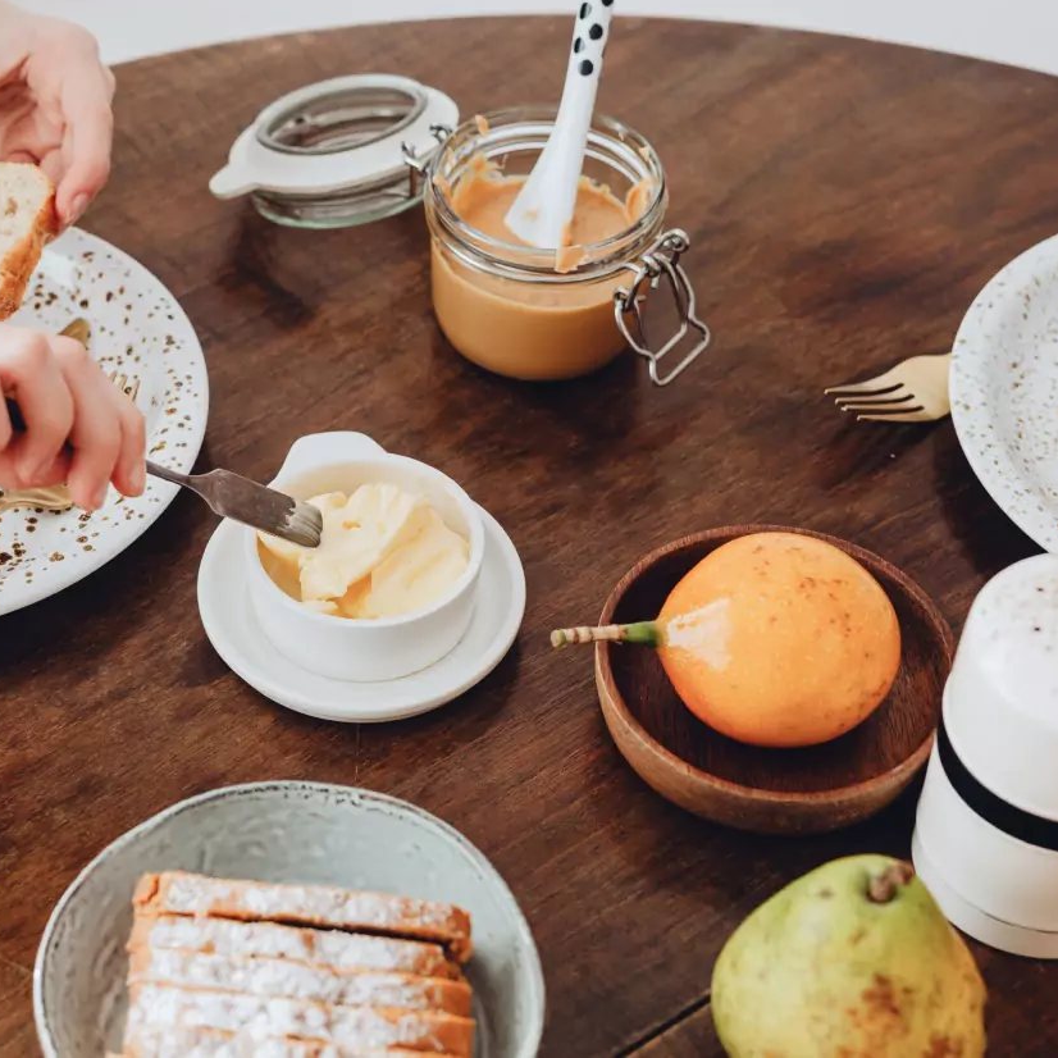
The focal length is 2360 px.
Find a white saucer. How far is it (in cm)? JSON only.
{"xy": [341, 692], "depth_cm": 87.0}
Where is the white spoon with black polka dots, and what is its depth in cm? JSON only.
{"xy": [578, 77], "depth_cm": 97.1}
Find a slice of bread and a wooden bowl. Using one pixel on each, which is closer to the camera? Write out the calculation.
Slice of bread: pixel (299, 983), depth ≈ 74.2 cm
Wooden bowl: pixel (767, 770), depth ≈ 83.6 cm
Comparison: 74.2 < 83.6
Closer to the camera: slice of bread
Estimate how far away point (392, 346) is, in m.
1.025
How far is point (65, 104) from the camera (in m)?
1.051
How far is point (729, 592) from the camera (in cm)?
82.1
